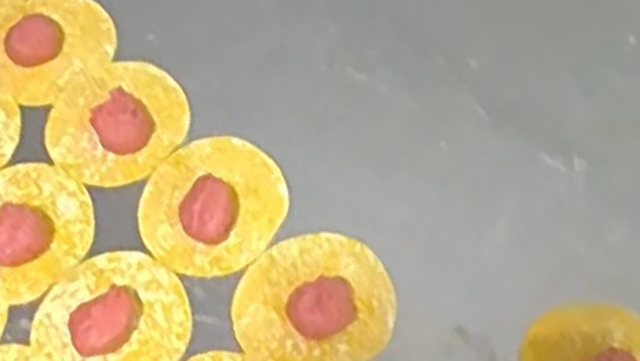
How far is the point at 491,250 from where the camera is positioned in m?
0.552

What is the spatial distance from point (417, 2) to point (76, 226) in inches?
10.49

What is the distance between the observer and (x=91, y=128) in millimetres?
568

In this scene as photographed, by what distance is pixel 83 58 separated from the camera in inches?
23.45

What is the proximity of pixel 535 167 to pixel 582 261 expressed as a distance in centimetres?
6.5

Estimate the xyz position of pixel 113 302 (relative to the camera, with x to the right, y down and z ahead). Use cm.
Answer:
(-10.8, 6.4, 49.8)

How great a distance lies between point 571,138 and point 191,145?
229mm

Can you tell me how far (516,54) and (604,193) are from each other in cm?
10.6

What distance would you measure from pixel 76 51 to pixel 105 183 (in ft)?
0.321

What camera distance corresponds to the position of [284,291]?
0.525 metres

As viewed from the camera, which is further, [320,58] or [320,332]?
[320,58]

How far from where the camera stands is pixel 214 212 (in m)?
0.522

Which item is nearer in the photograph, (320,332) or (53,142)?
(320,332)

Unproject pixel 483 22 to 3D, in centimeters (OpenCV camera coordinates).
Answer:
(10.5, -10.3, 62.6)

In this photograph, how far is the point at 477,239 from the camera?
1.823 ft

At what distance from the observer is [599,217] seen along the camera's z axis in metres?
0.562

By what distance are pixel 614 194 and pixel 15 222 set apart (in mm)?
342

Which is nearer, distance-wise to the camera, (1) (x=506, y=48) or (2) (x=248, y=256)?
(2) (x=248, y=256)

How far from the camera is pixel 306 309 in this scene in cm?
50.6

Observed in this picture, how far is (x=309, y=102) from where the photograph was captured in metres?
0.599

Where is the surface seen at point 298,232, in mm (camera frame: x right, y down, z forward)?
(-12, 29, 543)
